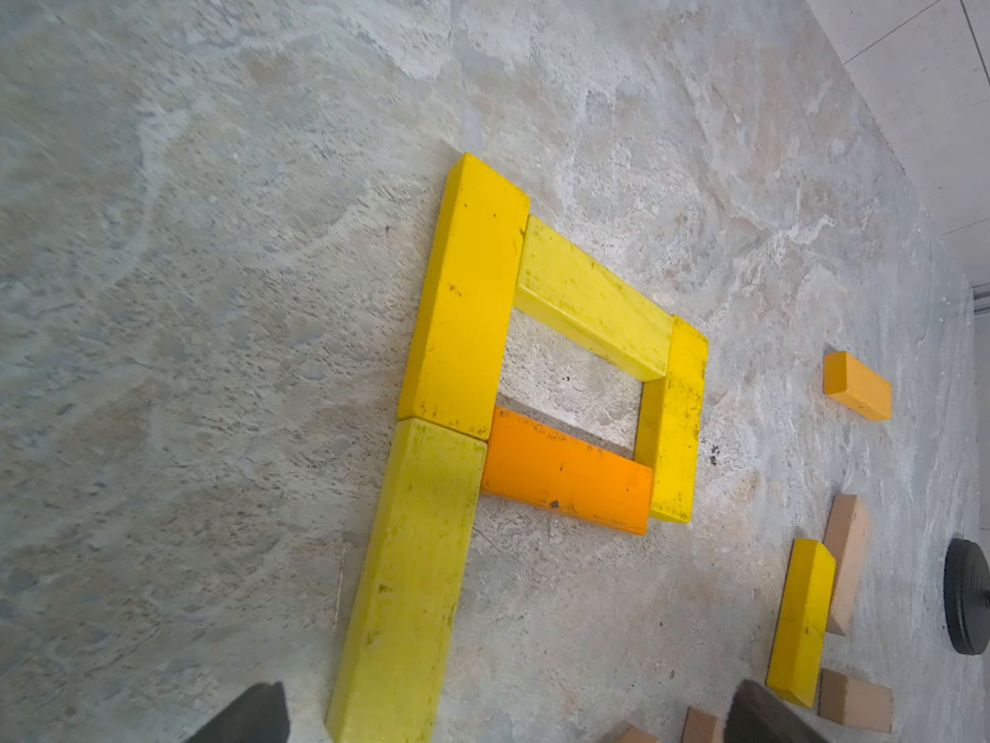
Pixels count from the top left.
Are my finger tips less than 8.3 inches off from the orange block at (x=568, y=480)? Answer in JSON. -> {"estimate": true}
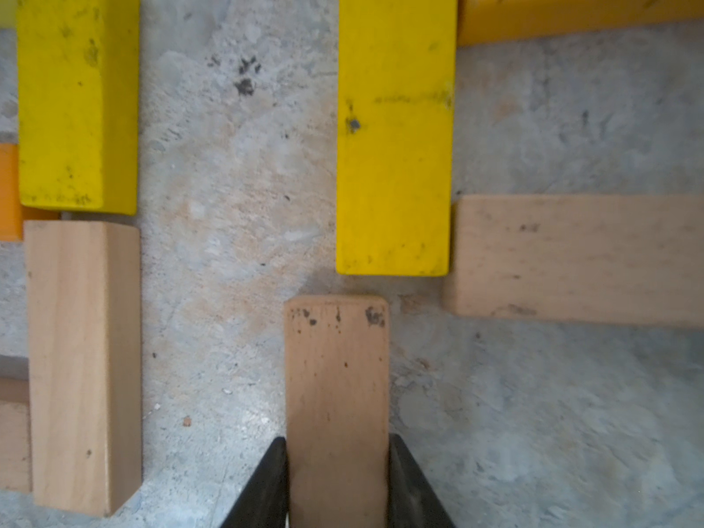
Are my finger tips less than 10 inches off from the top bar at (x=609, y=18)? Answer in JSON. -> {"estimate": true}
